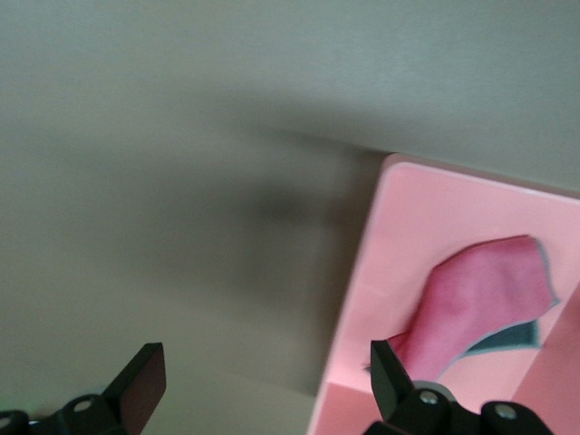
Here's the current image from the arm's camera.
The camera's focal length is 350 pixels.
I need to know which of the pink bin at <433, 210> and the cloth at <490, 287> is closer to the gripper fingertips. Reply in plain English.
=> The pink bin, it's closer.
